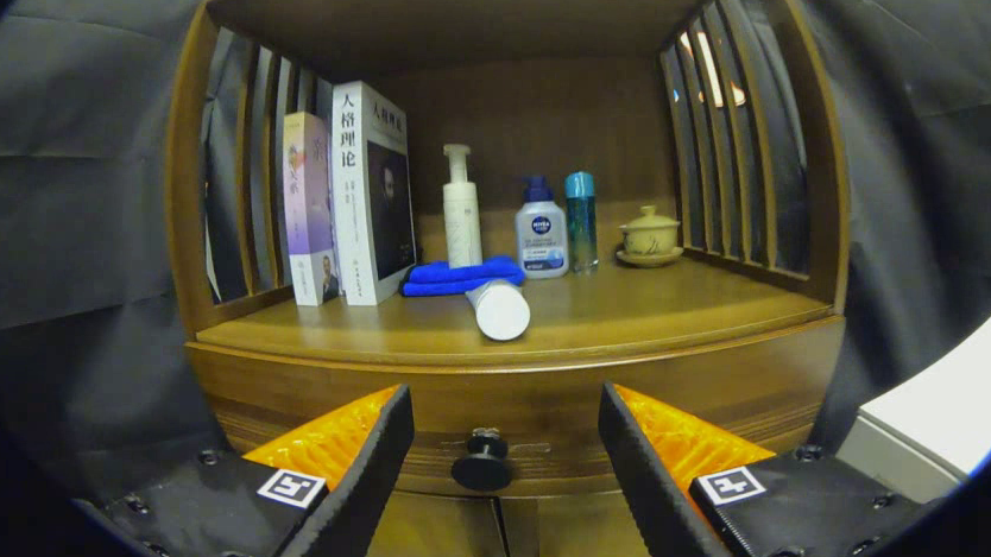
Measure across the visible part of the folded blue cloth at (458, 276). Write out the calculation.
Real size ≈ 13.0 cm
Edges: (407, 281), (523, 271)
Size in pixels = √((523 - 407)² + (281 - 271)²) = 116 px
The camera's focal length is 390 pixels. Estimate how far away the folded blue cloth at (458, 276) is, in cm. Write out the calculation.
Depth = focal length · real size / size in pixels = 390 · 13.0 / 116 = 43.7 cm
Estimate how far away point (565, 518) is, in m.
0.227
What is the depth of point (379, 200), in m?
0.421
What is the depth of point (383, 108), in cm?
44.3
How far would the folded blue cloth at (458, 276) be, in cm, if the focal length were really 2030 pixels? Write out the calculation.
Depth = focal length · real size / size in pixels = 2030 · 13.0 / 116 = 227.5 cm
